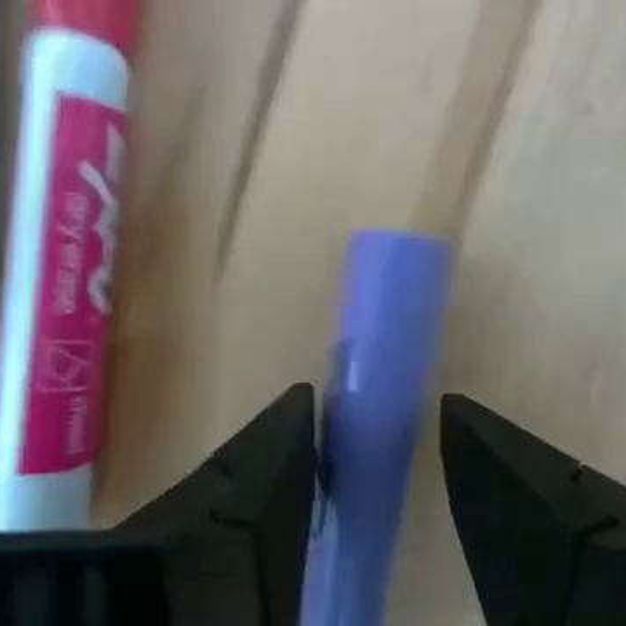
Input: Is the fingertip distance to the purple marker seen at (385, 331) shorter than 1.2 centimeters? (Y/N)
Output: N.
